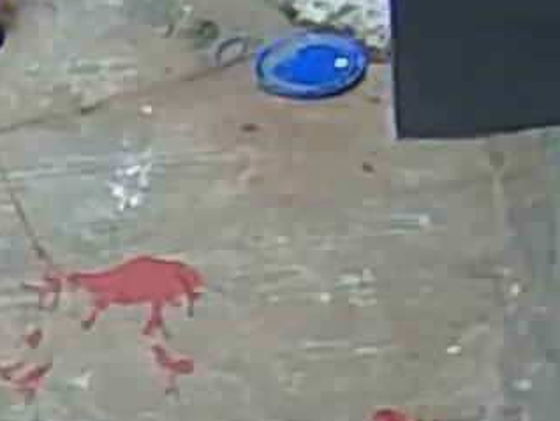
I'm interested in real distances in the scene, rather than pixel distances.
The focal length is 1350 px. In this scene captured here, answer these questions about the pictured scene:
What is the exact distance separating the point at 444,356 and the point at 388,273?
10.8cm

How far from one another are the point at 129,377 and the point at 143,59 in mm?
482

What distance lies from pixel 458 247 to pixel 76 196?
385 mm

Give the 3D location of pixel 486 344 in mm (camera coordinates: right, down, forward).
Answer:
(178, 115, 1170)

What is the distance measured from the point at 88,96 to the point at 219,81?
14.6 cm

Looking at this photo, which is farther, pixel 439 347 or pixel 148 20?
pixel 148 20

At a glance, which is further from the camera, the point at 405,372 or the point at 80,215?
the point at 80,215

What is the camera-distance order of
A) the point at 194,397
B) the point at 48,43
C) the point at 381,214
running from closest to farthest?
the point at 194,397 → the point at 381,214 → the point at 48,43

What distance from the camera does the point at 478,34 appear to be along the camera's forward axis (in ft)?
4.358

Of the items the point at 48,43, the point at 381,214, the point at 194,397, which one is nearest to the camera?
the point at 194,397

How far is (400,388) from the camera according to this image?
1.149 m

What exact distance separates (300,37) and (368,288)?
404mm

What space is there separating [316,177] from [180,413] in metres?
0.303

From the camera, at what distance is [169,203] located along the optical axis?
1336 mm

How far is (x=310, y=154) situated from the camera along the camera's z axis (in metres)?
1.366

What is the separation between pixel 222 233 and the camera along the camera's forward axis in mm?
1293

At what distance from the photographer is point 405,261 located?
1251 mm

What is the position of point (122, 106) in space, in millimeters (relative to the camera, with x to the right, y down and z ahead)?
(-172, -114, 1478)

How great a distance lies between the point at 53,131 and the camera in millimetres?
1453

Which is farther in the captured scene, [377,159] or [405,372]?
[377,159]

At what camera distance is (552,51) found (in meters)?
1.341

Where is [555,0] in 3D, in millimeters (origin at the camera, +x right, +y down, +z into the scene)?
(267, -203, 1308)

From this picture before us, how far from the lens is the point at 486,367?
3.786 feet
